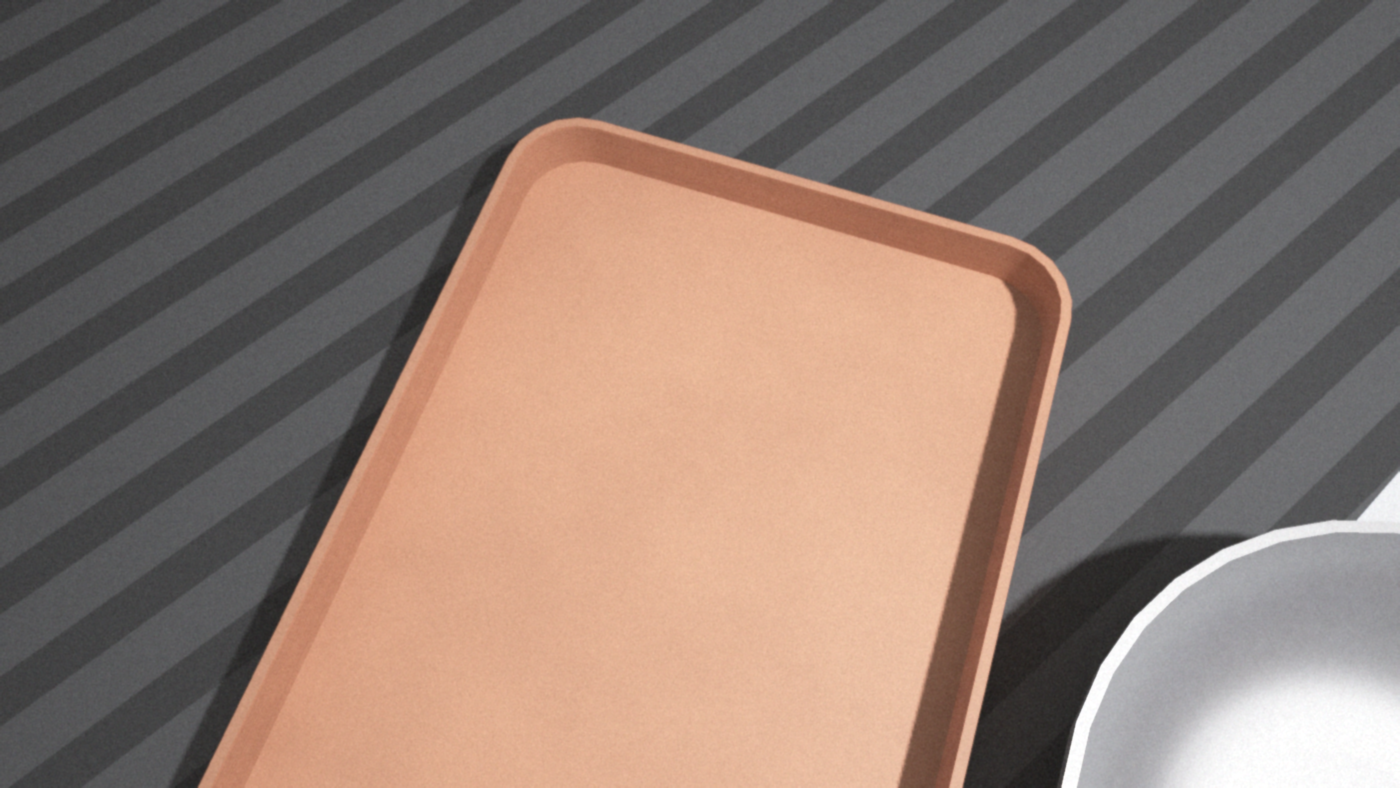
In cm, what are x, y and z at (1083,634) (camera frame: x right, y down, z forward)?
(11.2, 7.0, 30.9)

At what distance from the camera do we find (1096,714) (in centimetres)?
26.8

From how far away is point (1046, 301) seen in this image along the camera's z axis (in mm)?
338

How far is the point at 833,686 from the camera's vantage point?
301 millimetres

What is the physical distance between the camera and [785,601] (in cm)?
31.1

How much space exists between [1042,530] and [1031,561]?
11mm

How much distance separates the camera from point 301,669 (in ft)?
0.998

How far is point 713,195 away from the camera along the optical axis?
36.4cm

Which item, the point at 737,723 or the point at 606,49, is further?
the point at 606,49

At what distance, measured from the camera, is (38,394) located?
1.119 feet

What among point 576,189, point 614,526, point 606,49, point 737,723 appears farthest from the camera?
point 606,49

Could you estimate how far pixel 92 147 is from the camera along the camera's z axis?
378 mm

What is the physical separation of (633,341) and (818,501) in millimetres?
79

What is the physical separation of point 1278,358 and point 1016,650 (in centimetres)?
13.3

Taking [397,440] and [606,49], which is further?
[606,49]

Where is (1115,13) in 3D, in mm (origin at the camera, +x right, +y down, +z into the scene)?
(156, -143, 398)

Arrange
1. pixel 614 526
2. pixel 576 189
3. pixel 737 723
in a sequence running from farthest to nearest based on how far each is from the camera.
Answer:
pixel 576 189 > pixel 614 526 > pixel 737 723

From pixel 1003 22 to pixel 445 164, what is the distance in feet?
0.698

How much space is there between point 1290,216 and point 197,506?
14.62 inches

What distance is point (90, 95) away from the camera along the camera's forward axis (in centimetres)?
38.7

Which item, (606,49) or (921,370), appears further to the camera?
(606,49)

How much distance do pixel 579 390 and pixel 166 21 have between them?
22.3 centimetres

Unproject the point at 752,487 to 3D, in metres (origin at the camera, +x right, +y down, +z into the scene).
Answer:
(0.016, 0.029, 0.324)
